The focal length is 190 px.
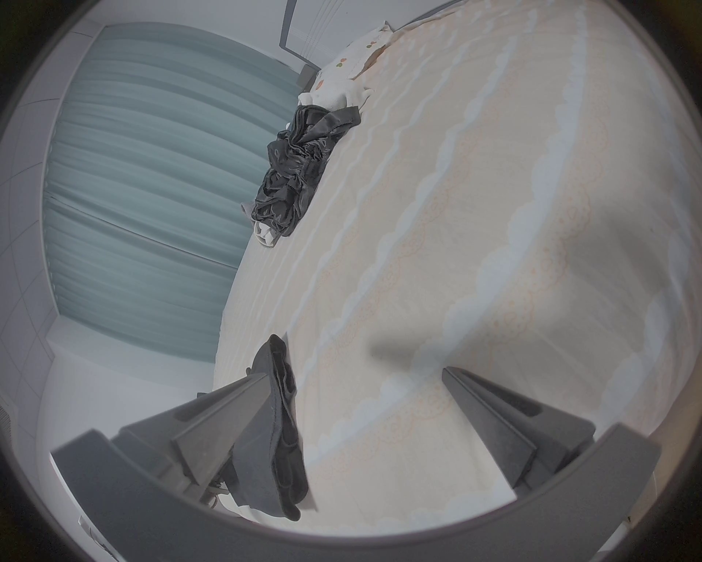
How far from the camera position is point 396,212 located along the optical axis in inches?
5.71

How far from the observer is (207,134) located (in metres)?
0.944

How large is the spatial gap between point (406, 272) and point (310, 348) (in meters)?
0.128

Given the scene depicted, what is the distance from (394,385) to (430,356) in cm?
3.0

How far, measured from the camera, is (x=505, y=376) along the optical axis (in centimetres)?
6.1

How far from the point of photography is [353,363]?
5.26 inches

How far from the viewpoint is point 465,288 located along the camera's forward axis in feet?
0.288

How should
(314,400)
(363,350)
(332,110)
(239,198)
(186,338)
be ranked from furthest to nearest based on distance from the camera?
(186,338) → (239,198) → (332,110) → (314,400) → (363,350)

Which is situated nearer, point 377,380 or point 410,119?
point 377,380

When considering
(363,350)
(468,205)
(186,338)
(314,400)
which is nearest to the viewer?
(468,205)

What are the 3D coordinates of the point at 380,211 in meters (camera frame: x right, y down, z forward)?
(0.026, -0.063, 0.162)

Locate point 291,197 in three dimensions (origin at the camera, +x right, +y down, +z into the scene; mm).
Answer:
(-111, -159, 329)

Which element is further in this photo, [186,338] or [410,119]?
[186,338]

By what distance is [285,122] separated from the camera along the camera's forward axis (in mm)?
1133

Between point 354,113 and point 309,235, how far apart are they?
243 millimetres

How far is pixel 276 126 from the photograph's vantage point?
113.0cm

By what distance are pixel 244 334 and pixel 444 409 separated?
54.5cm

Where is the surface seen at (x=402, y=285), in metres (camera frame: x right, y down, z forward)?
(0.034, 0.003, 0.120)

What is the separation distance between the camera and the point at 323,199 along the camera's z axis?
11.26 inches

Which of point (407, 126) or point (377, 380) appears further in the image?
point (407, 126)

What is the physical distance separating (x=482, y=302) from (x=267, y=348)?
0.234 m

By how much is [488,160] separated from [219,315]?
2.398m

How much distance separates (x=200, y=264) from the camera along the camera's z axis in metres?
1.473
